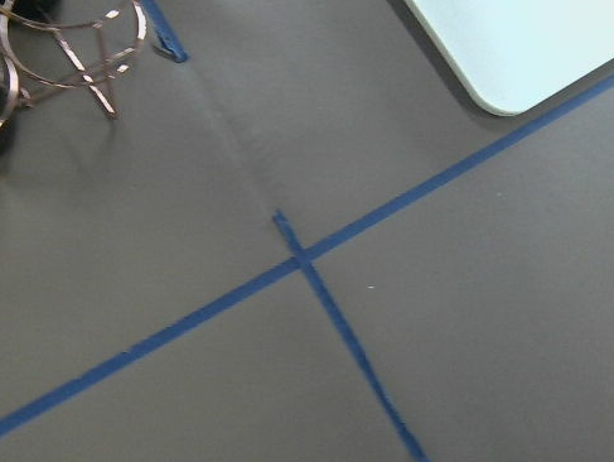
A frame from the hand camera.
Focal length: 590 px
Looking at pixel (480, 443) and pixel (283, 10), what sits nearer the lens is pixel (480, 443).
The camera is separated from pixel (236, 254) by 41.1 centimeters.
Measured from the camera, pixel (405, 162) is 46.7 centimeters away.
